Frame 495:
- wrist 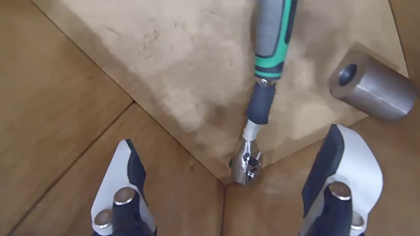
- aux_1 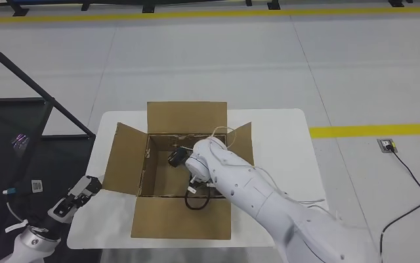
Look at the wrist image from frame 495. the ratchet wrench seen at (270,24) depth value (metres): 0.14
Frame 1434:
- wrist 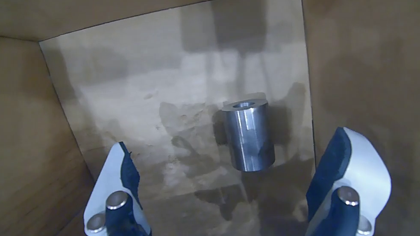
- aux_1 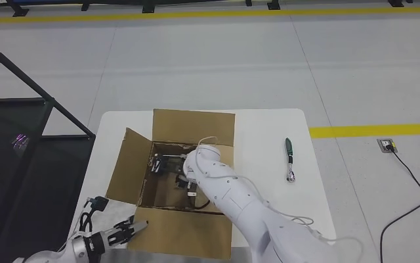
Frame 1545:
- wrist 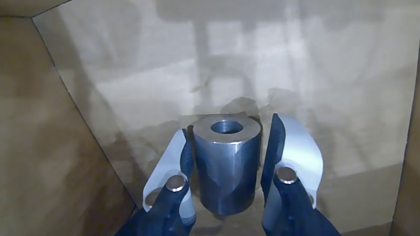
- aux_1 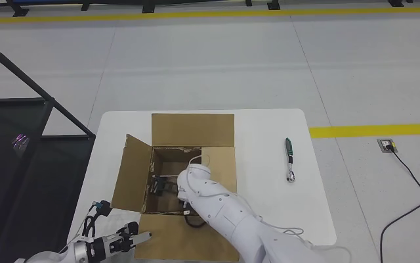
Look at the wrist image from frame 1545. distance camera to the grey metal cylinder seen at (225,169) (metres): 0.11
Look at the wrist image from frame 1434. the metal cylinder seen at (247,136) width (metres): 0.03
